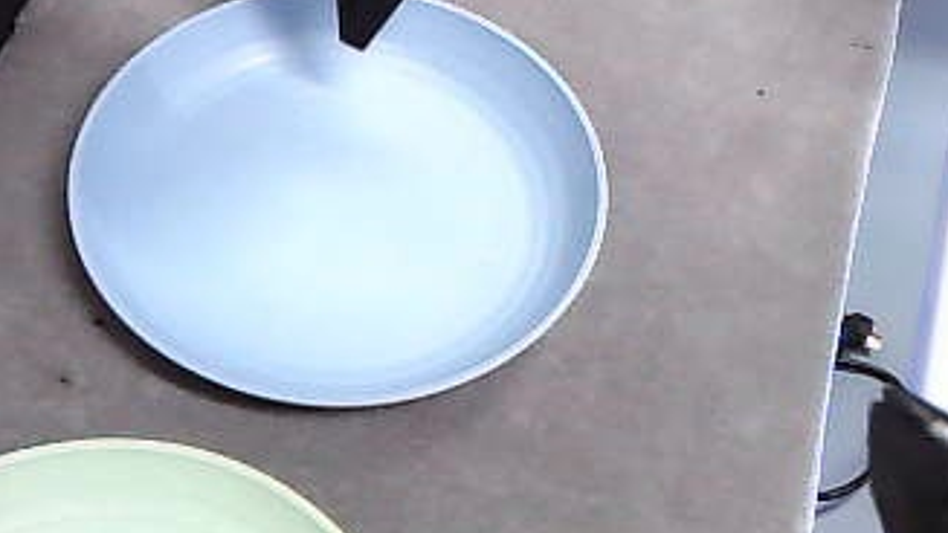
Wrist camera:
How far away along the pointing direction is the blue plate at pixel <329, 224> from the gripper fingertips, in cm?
35.0 cm
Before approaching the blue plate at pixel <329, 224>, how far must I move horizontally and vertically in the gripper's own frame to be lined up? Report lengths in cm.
3.9 cm left and 12.2 cm down
